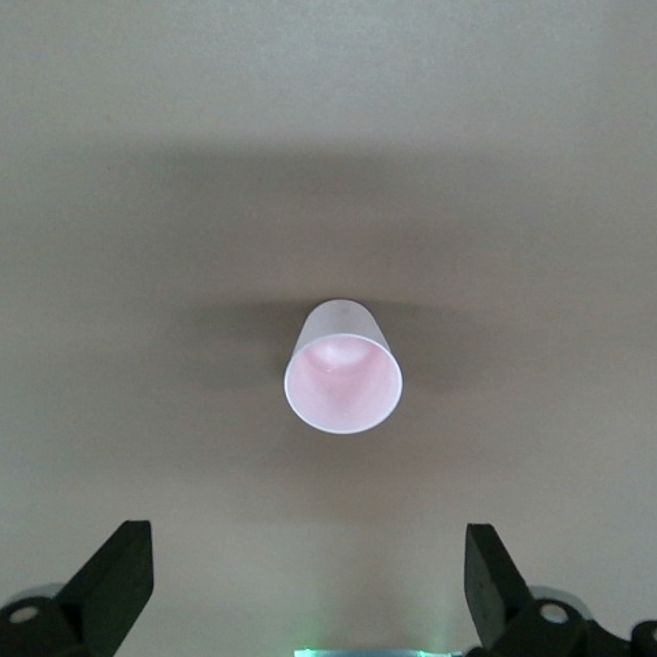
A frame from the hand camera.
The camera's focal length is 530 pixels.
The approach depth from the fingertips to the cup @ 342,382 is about 24.7 cm.
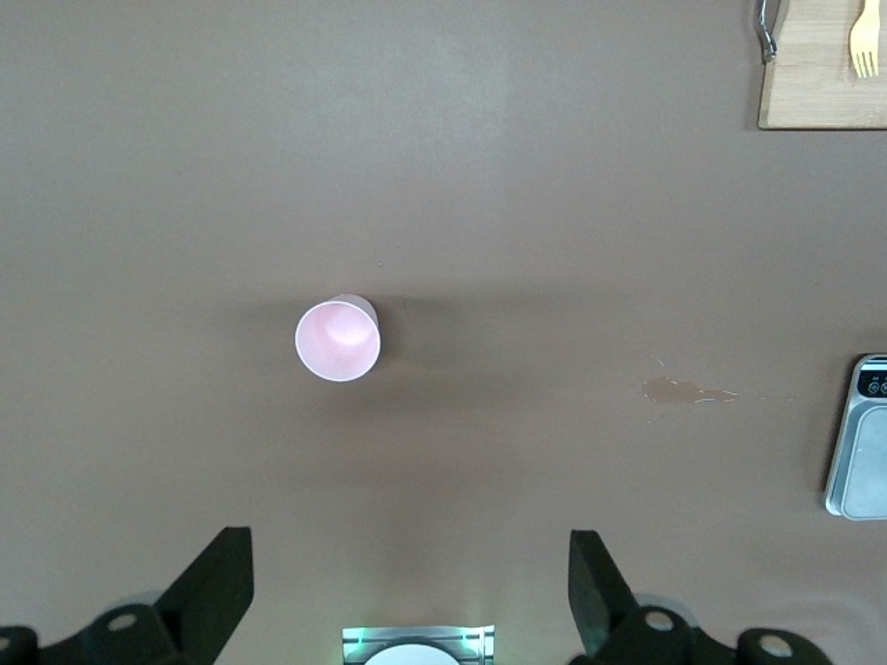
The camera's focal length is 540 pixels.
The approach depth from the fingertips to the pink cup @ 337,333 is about 40.3 cm.
